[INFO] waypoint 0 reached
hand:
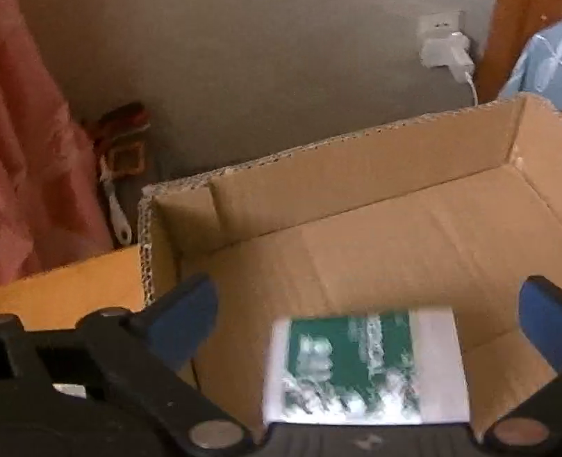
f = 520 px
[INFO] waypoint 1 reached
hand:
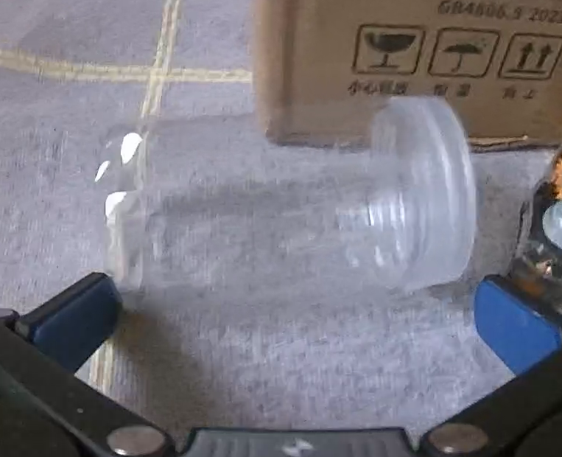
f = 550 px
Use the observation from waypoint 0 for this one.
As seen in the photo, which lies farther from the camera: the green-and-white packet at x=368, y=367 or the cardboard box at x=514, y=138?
the cardboard box
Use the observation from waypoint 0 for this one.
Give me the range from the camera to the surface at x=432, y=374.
20.6 cm
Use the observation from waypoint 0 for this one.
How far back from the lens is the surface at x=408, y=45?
86.0 cm
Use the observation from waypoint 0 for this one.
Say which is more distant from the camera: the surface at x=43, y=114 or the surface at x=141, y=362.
the surface at x=43, y=114
